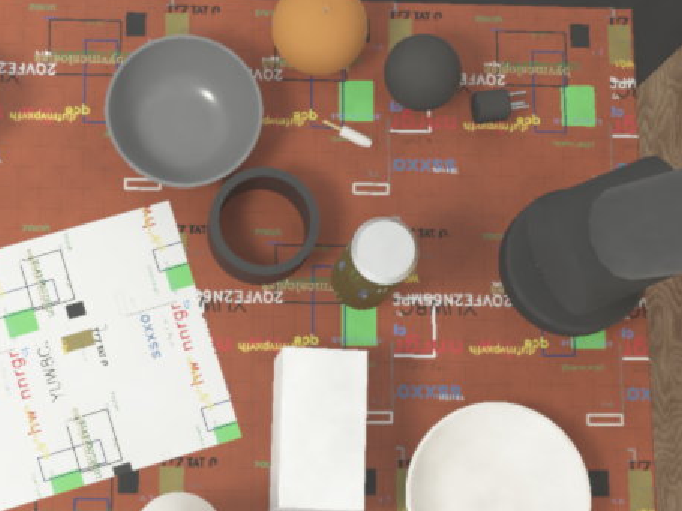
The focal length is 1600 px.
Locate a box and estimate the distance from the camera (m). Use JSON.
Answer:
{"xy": [318, 430], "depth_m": 1.257}

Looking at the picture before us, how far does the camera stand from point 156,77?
4.476ft

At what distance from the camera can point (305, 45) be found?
1.33 metres

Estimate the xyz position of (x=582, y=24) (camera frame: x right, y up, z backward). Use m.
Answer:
(0.215, 0.206, -1.440)

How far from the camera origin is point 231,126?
1.37m

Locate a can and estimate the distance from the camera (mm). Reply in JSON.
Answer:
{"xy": [375, 262], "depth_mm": 1235}

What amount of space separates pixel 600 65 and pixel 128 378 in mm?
501

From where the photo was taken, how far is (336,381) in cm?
126.6

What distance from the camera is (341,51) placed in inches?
52.77

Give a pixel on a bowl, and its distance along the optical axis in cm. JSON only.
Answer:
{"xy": [183, 111], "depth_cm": 137.2}

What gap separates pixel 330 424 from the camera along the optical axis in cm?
125.9

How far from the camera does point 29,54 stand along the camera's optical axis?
1.37 metres

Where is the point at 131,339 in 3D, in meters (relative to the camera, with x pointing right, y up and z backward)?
(-0.176, -0.070, -1.332)

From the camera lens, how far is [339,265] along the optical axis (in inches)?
51.40
